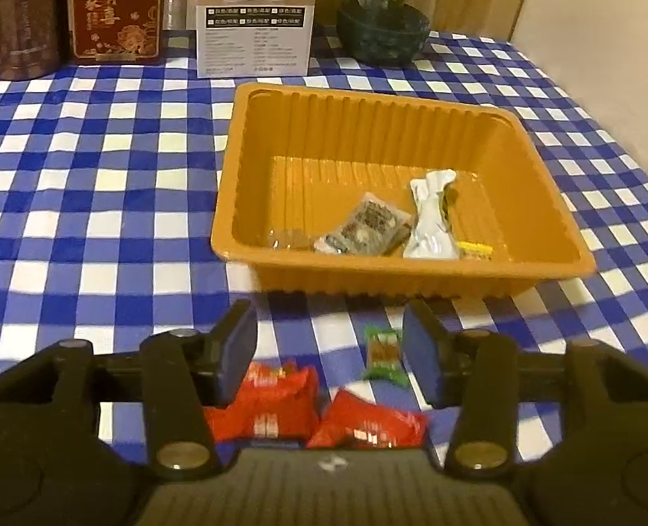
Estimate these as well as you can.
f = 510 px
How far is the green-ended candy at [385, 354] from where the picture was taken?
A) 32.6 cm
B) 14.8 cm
A
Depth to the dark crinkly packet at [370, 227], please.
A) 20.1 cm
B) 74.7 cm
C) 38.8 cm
C
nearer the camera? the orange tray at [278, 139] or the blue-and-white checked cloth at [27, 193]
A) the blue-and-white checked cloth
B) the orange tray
A
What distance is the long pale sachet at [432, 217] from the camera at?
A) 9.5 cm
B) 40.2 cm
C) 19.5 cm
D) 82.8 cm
B
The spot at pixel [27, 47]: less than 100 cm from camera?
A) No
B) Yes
B
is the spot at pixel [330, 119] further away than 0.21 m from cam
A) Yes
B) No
A
